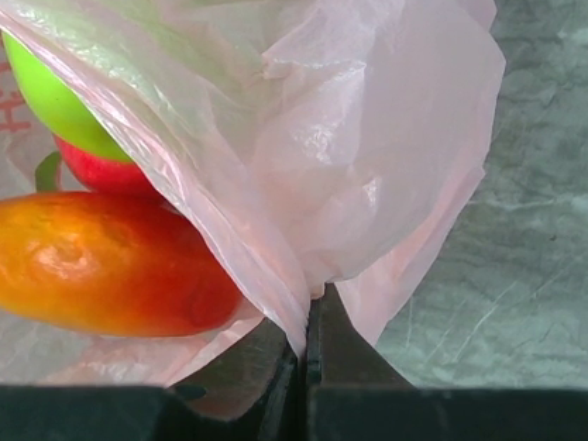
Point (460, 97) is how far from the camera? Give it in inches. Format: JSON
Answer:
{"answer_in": 6.0}
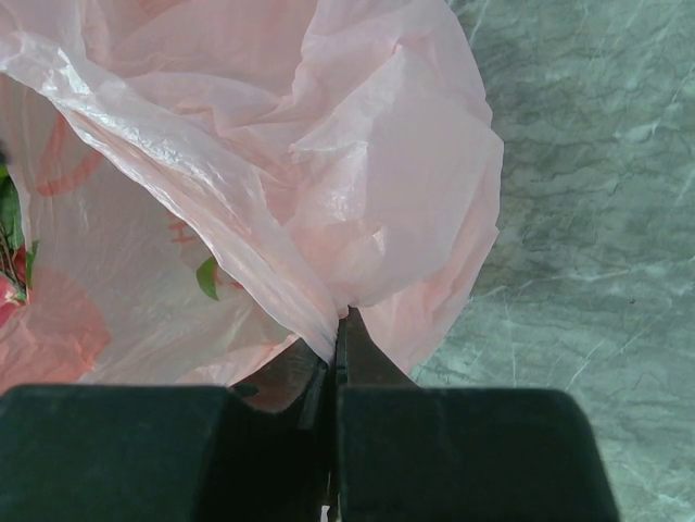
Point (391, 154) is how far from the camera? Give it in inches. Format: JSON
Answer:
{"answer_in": 5.5}
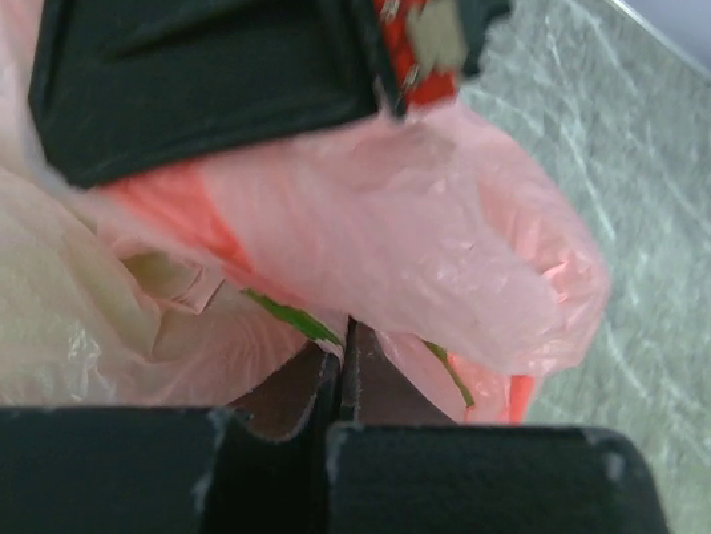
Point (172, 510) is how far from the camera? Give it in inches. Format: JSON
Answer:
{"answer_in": 1.2}
